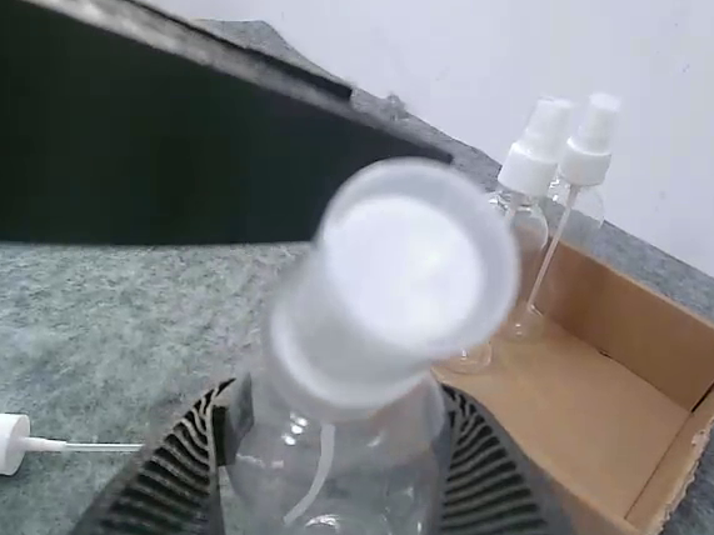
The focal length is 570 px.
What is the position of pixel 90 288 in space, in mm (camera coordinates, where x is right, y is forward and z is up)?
(-161, 339, -12)

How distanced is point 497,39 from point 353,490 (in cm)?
48.2

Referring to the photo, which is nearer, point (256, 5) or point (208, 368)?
point (208, 368)

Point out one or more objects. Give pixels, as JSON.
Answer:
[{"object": "spray-topped bottle", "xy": [344, 389]}]

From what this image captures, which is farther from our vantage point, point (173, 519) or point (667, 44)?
point (667, 44)

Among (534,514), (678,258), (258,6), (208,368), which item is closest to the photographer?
(534,514)

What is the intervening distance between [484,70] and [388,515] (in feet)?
1.63

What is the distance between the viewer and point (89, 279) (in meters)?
0.34

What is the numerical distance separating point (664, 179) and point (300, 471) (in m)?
0.45

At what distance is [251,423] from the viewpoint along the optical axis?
4.02 inches

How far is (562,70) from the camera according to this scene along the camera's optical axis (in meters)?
0.48

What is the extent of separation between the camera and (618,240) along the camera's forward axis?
49.2 centimetres

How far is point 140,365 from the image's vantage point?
302 millimetres

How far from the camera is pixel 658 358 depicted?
356mm

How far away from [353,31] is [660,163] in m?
0.33

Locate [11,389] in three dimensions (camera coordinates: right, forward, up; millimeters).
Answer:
(-170, 275, -60)

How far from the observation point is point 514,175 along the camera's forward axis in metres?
0.29

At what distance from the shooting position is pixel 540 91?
49.9 centimetres
